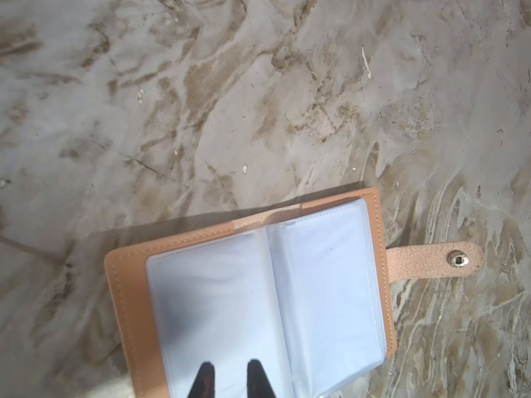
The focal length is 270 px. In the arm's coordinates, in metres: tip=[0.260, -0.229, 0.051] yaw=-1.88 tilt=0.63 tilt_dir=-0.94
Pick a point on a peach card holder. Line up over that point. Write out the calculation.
Peach card holder: pixel (268, 286)
Where the gripper would land: (203, 340)
Gap right in the picture ≈ 0.035 m
Gap up in the picture ≈ 0.021 m
Picture right, in the arm's axes = (cos(yaw), sin(yaw)) = (cos(-1.88), sin(-1.88)) = (-0.304, -0.953)
Picture up, in the arm's axes = (-sin(yaw), cos(yaw)) = (0.953, -0.304)
Move = gap right × picture right + gap up × picture up = 0.035 × (-0.304, -0.953) + 0.021 × (0.953, -0.304) = (0.009, -0.040) m
Target = tip + move = (0.260, -0.229) + (0.009, -0.040) = (0.269, -0.269) m
Length of the move = √(0.009² + (-0.040)²) = 0.041 m
Lined up to begin with (within 0.02 m)? 0.041 ≥ 0.02, so no
